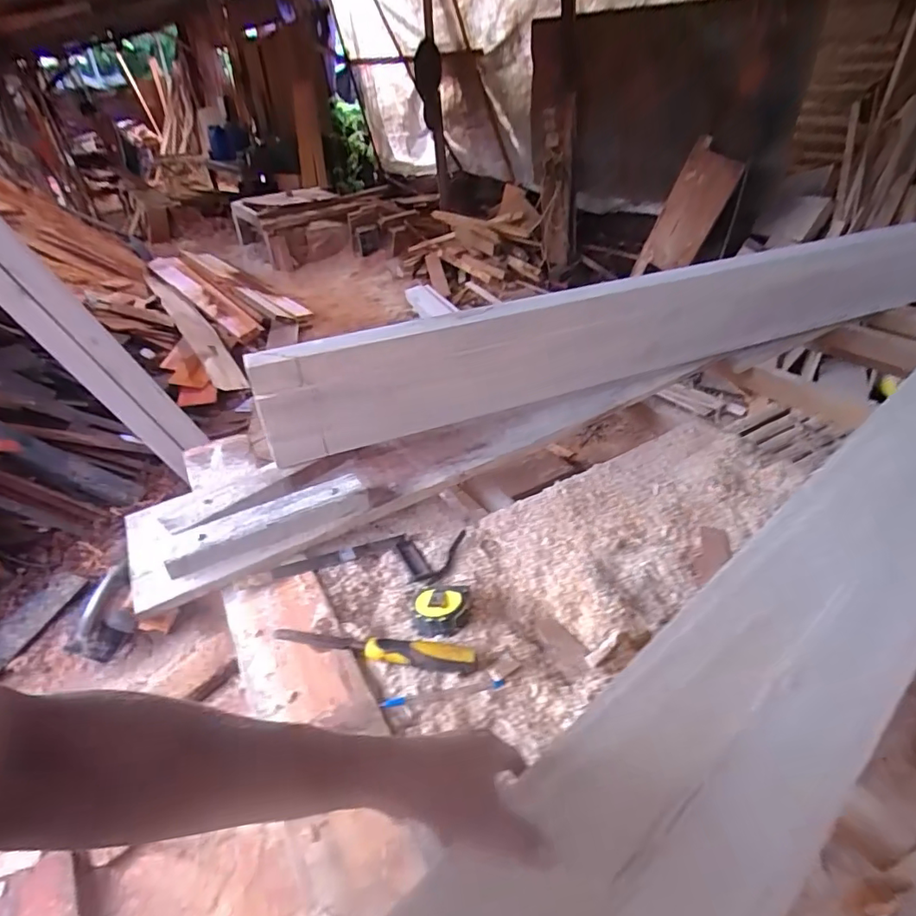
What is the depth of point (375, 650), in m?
0.62
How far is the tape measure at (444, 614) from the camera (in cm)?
67.4
